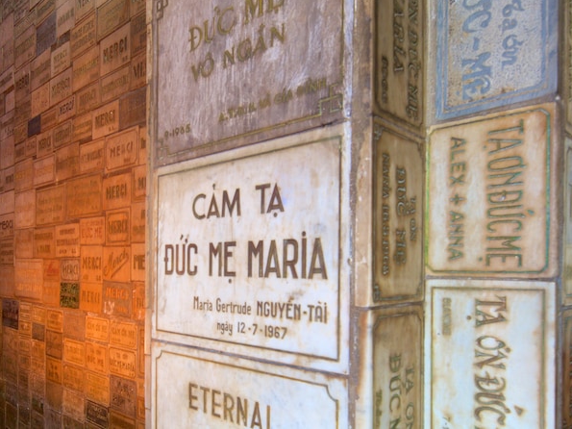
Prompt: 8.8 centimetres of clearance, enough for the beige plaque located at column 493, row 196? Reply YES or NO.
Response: NO.

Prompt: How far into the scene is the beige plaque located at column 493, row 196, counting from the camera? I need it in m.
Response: About 1.04 metres.

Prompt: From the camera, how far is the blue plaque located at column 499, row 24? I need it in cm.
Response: About 107 centimetres.

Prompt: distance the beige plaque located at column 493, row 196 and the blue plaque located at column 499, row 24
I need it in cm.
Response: About 28 centimetres.

